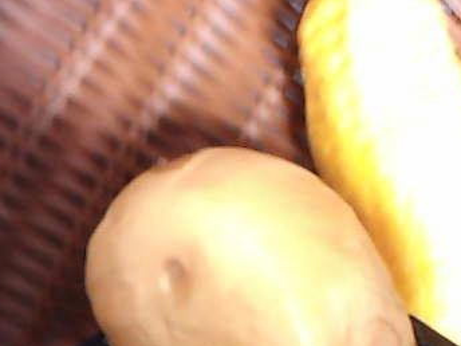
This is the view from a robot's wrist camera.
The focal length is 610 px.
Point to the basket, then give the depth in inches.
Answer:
4,93, 5.8 in
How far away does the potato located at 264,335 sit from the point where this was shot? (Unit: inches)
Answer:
3.5 in.
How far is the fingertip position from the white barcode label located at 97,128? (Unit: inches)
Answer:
Can't see any white barcode label.
